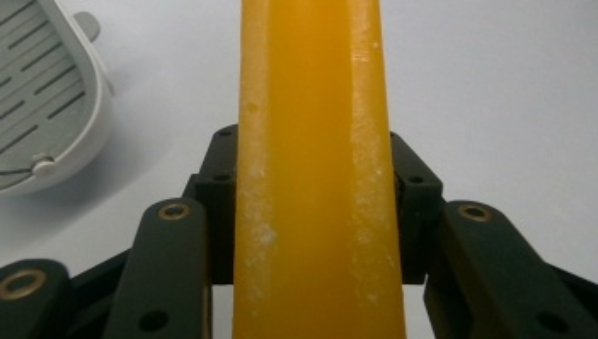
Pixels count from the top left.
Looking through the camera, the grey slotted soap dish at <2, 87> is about eighteen centimetres away.
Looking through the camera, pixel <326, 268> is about seven centimetres away.
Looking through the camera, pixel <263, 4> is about eight centimetres away.
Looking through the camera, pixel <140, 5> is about twenty-five centimetres away.
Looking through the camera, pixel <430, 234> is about nine centimetres away.
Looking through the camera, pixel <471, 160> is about twenty-five centimetres away.
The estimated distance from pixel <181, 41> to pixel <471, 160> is twenty-one centimetres.
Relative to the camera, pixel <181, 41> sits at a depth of twenty-four centimetres.
